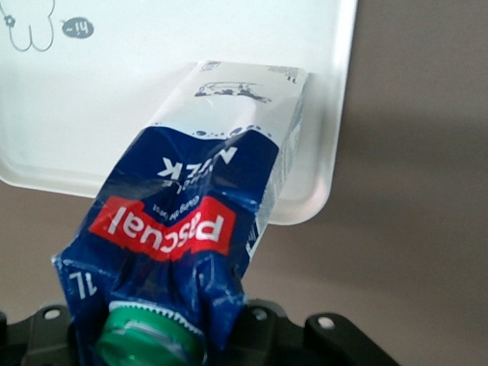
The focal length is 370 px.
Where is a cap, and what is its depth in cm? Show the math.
Pixel: (151, 344)
Edge pixels: (97, 341), (202, 341)
Apparent size = 202 − 97 = 105 px
Real size ≈ 3.0 cm
Depth = focal length × real size / apparent size = 370 × 3.0 / 105 = 10.6 cm
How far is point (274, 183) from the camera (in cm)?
15.9
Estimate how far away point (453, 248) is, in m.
0.270
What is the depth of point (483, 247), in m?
0.264
